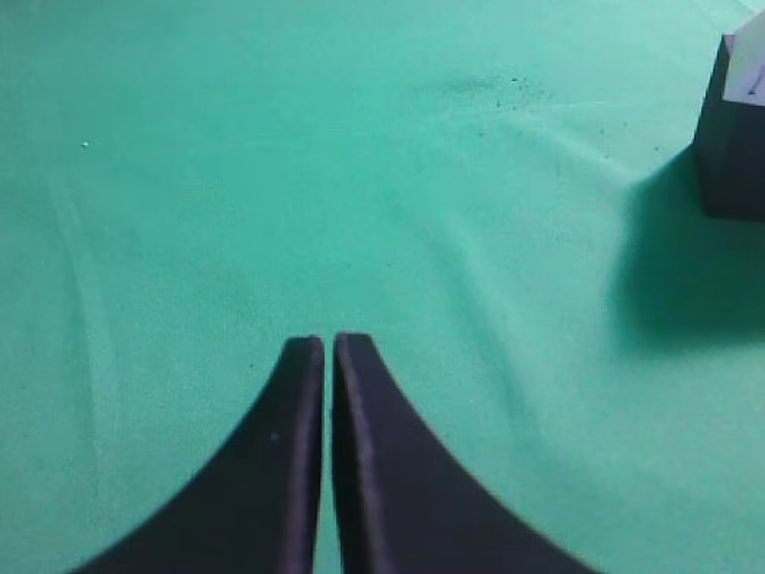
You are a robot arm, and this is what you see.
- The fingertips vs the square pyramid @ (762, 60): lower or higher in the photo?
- The fingertips are lower in the photo.
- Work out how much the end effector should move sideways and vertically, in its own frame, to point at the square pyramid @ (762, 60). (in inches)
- It's 7.2 inches right and 0.8 inches up in the gripper's frame.
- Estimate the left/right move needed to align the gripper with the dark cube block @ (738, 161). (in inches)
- I'd say 6.9 inches right.
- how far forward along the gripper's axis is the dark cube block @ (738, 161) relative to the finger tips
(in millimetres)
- 191 millimetres.
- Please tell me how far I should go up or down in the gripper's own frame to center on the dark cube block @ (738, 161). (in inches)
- Shift 0.8 inches down.
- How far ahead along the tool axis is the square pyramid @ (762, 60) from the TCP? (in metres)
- 0.201 metres from the fingertips.
